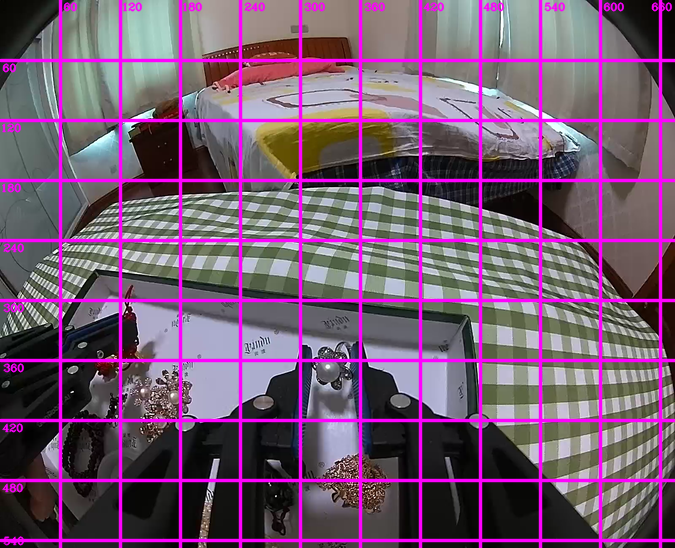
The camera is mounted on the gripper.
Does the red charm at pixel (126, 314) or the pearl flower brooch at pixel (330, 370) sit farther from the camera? the red charm
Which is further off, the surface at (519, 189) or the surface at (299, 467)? the surface at (519, 189)
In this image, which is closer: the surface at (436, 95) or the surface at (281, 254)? the surface at (281, 254)
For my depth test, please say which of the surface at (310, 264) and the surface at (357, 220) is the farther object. the surface at (357, 220)
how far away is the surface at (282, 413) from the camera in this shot 3 inches
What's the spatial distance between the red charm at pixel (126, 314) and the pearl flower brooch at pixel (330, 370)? 6 inches
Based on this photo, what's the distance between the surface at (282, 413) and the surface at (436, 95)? 35 inches
